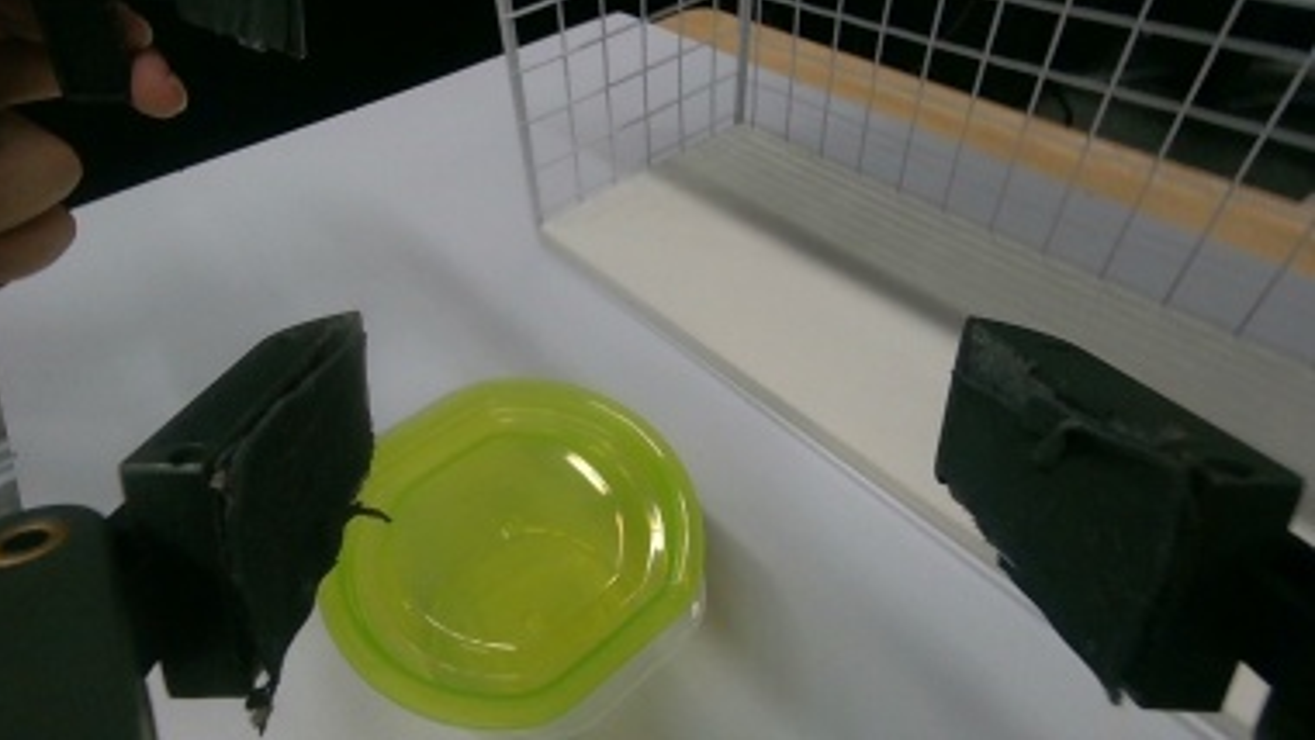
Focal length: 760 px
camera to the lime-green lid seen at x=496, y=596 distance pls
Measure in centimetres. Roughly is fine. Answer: That's 20 centimetres.
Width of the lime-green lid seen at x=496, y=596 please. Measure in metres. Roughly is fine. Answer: Around 0.10 metres across.
